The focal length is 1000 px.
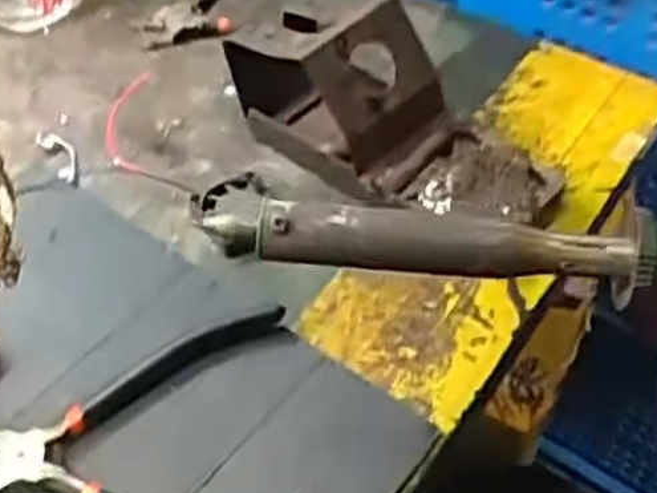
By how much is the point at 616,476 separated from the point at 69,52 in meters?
0.593

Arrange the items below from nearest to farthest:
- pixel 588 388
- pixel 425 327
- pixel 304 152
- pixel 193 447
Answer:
pixel 193 447 < pixel 425 327 < pixel 304 152 < pixel 588 388

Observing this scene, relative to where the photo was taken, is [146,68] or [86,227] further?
[146,68]

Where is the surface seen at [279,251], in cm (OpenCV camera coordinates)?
(-1.6, 0.2, 32.8)

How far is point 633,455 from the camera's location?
87.4cm

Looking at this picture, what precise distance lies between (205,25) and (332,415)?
0.926ft

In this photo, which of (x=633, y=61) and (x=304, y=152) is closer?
(x=304, y=152)

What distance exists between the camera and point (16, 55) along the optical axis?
1.956ft

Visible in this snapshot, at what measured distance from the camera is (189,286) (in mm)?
477

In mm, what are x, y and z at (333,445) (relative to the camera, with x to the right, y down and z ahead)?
(2, 85, 427)

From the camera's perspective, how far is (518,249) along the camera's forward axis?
0.325 m

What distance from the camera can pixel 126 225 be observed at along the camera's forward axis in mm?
500

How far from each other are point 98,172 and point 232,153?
0.244ft

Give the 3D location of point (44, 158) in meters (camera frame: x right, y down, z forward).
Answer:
(-0.150, -0.046, 0.531)

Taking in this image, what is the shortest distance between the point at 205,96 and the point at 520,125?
7.18 inches

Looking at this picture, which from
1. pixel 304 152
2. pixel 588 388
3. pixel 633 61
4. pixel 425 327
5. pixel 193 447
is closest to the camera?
pixel 193 447

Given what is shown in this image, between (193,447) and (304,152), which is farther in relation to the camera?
(304,152)

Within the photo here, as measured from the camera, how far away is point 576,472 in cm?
88.7

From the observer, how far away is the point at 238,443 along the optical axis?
417mm

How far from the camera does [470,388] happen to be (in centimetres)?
44.3

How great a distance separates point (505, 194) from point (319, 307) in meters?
0.111

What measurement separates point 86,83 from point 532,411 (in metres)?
0.407

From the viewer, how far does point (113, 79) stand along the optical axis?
576 mm
